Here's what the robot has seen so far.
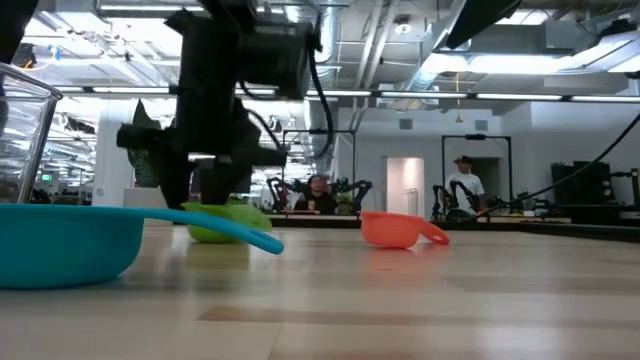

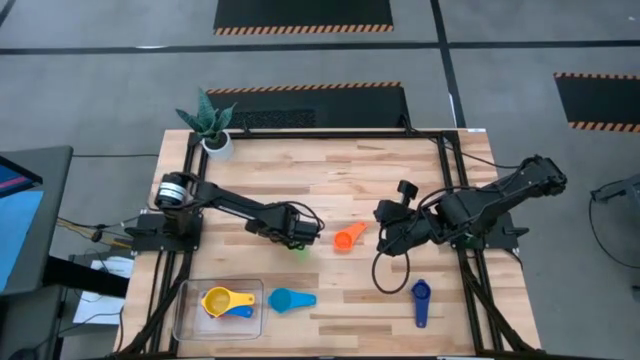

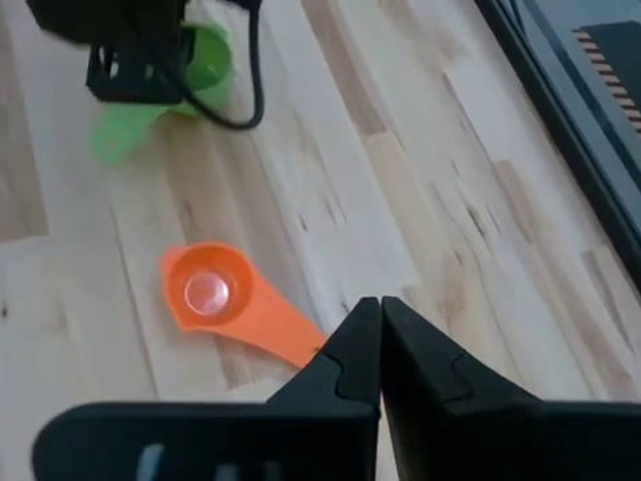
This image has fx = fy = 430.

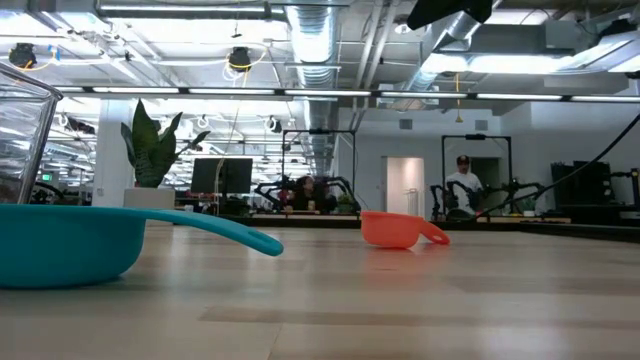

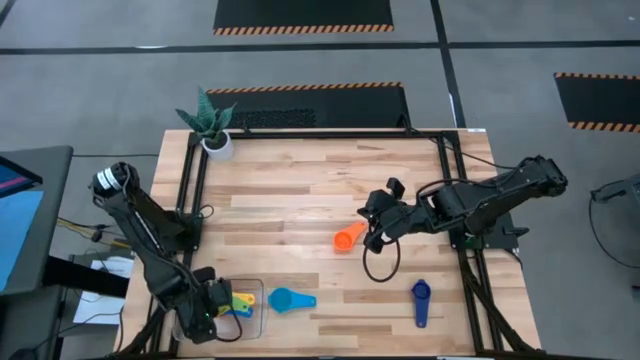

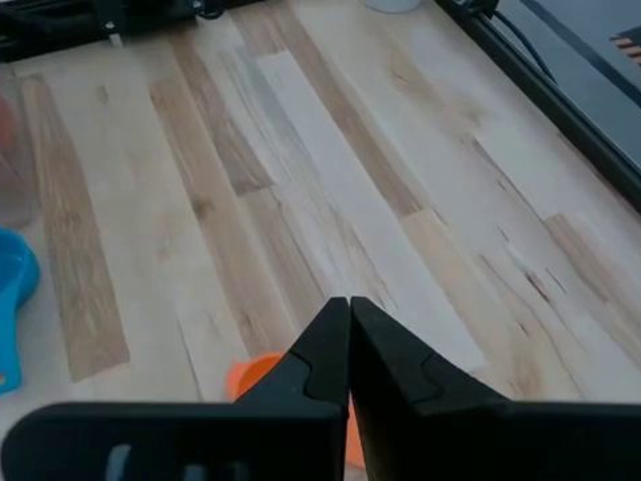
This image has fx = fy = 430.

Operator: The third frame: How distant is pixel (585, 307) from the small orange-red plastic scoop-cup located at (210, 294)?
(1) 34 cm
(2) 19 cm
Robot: 1
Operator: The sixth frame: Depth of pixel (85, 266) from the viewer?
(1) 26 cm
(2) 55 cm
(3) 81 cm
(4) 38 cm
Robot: 4
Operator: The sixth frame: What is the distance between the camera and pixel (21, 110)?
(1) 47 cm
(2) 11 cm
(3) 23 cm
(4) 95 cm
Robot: 1
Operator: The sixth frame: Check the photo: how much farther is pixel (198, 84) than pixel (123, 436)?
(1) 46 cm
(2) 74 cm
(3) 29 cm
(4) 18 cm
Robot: 1
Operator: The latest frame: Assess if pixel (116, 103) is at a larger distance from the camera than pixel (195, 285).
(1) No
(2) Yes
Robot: 2
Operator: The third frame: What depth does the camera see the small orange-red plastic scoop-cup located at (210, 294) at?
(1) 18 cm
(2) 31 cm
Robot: 2
